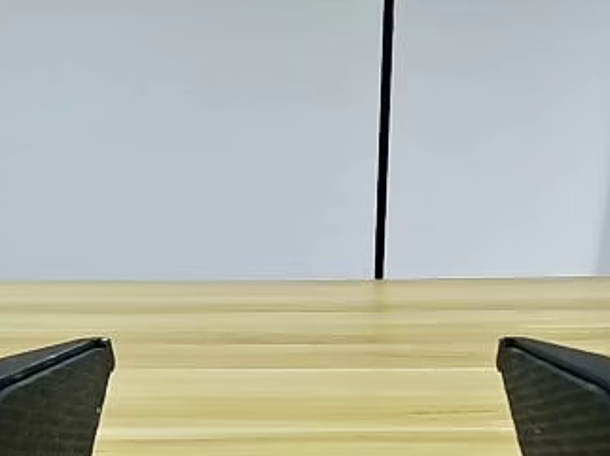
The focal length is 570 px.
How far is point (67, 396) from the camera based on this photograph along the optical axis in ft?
0.275

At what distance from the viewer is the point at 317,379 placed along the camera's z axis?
21.03 inches

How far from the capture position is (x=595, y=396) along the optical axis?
0.225 feet

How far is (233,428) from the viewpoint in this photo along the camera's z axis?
43.9cm

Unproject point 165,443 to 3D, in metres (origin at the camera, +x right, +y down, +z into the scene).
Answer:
(-0.105, 0.162, 0.415)

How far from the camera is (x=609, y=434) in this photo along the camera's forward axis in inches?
2.59

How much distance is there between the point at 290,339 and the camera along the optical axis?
2.148ft

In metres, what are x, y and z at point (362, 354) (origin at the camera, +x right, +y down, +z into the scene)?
(0.062, 0.135, 0.597)

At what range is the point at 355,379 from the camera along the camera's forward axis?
532 mm

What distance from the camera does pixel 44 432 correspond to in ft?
0.252

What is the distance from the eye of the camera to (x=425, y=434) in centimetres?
42.0

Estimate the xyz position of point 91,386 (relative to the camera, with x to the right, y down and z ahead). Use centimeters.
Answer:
(-3.5, 2.6, 9.3)
